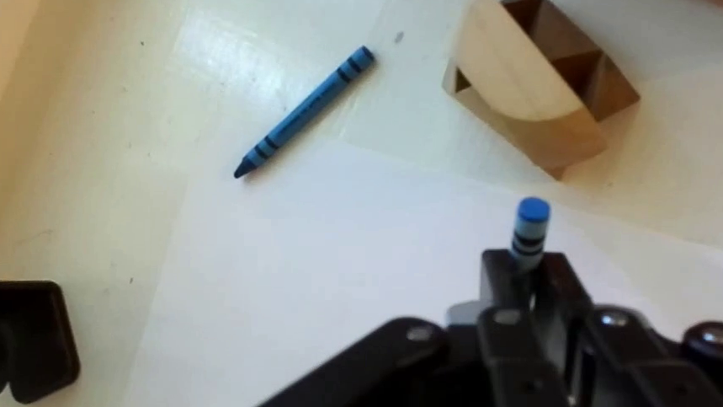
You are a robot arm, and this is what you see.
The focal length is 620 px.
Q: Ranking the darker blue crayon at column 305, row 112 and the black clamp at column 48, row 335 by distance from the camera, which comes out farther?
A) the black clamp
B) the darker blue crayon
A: A
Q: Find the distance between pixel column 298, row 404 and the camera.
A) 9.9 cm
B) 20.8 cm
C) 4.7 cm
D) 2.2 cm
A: A
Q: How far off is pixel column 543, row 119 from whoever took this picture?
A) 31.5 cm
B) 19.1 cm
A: B
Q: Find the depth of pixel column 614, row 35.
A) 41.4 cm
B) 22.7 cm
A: B
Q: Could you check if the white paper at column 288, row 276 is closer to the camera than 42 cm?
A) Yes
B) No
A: A
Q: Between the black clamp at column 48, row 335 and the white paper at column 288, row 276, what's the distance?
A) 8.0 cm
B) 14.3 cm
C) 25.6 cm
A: B
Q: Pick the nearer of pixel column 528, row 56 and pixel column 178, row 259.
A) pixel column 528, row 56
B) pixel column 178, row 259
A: A
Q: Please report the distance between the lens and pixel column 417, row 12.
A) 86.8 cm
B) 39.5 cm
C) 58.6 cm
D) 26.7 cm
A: D
